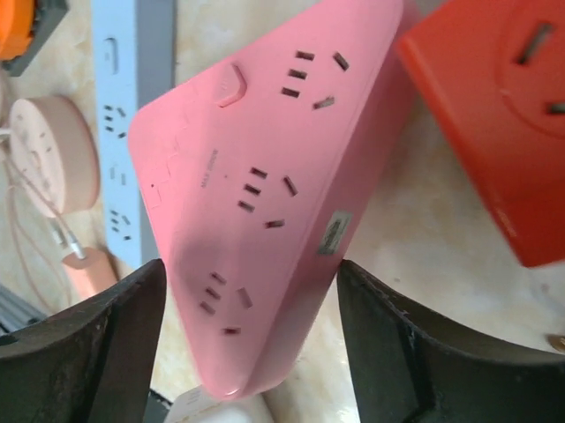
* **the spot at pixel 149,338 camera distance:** 12.1 centimetres
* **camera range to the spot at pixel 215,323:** 13.8 centimetres
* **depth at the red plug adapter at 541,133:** 7.4 centimetres
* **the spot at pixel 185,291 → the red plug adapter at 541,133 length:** 12.3 centimetres
